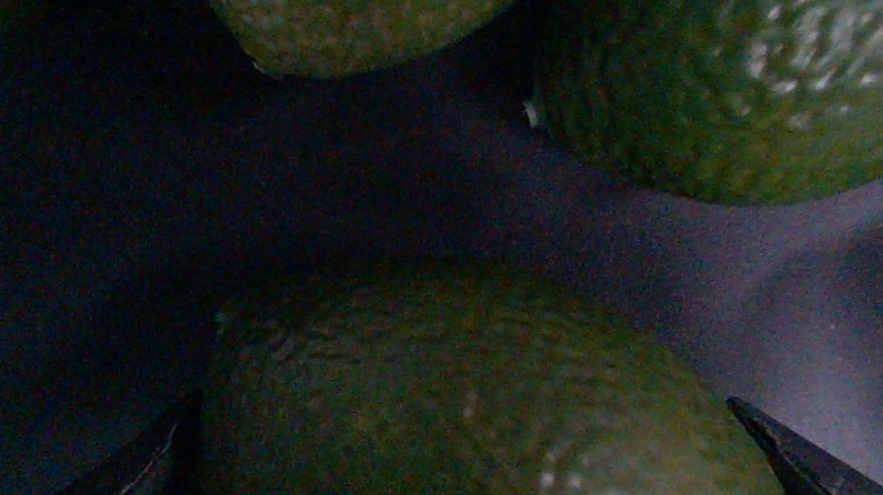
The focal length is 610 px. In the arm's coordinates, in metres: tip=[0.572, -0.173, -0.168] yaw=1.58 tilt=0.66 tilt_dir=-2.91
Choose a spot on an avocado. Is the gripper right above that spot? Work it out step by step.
Avocado: pixel (489, 457)
Spot straight below the gripper: (461, 416)
Offset right in the picture ≈ 0.006 m
Offset up in the picture ≈ 0.000 m
Picture right, in the arm's axes = (cos(yaw), sin(yaw)) = (cos(1.58), sin(1.58)) = (-0.009, 1.000)
Picture up, in the arm's axes = (-sin(yaw), cos(yaw)) = (-1.000, -0.009)
Move = offset right × picture right + offset up × picture up = 0.006 × (-0.009, 1.000) + 0.000 × (-1.000, -0.009) = (0.000, 0.006) m
Target = tip + move = (0.572, -0.173) + (0.000, 0.006) = (0.572, -0.167) m
Distance to move = √(0.000² + 0.006²) = 0.006 m
Lined up (within 0.02 m)? 0.006 < 0.02, so yes
